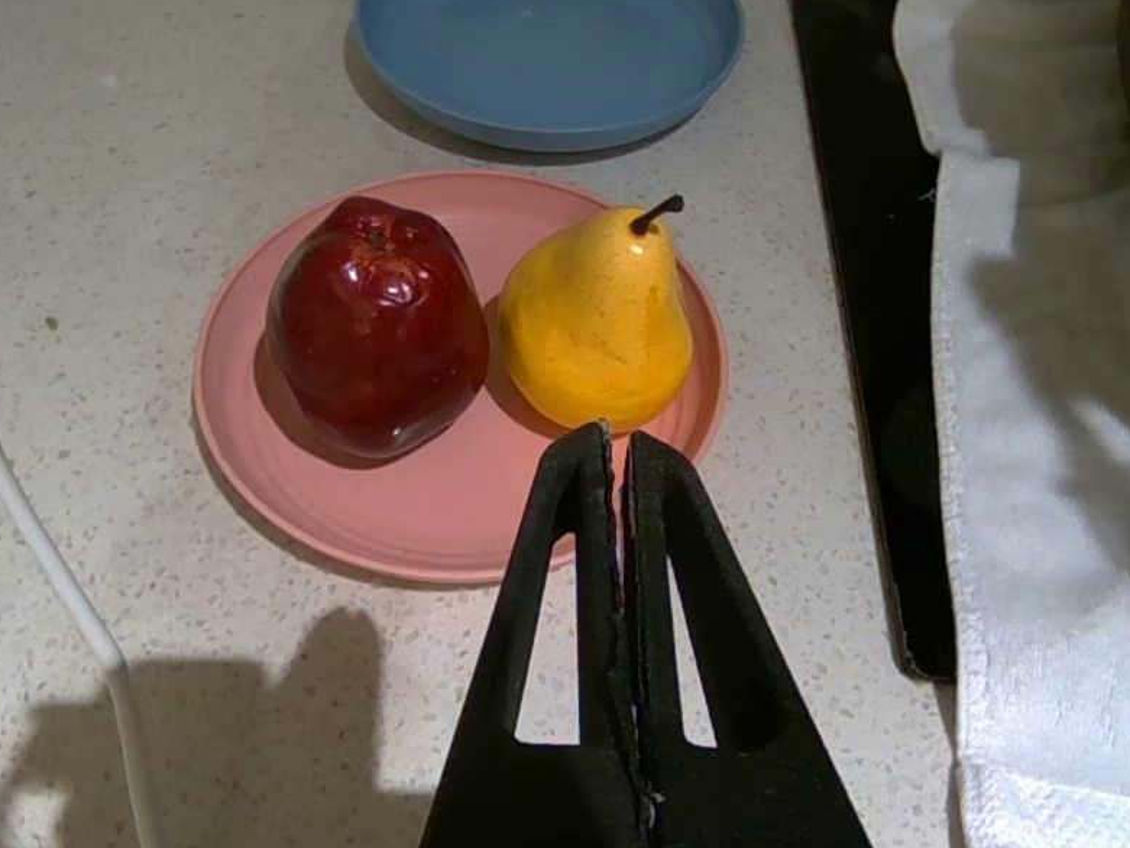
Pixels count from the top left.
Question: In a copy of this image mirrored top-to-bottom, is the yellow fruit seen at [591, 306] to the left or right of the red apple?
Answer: right

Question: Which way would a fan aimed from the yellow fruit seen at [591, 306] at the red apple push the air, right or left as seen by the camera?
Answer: left

